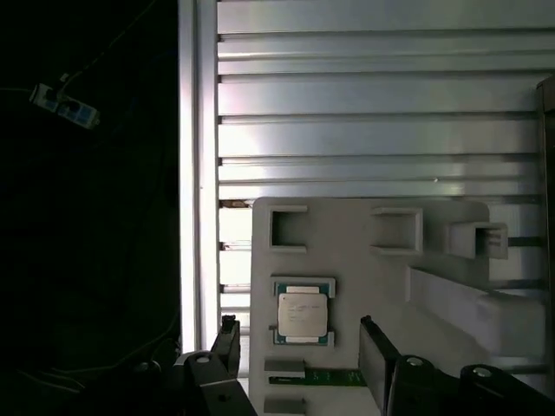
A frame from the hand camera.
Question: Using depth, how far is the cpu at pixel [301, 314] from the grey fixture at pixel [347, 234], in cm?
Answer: Around 8.2 cm

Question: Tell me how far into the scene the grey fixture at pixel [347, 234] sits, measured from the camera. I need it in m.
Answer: Around 0.314 m

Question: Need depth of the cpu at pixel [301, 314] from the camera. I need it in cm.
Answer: Around 29.8 cm

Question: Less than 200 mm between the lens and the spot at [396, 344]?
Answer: No

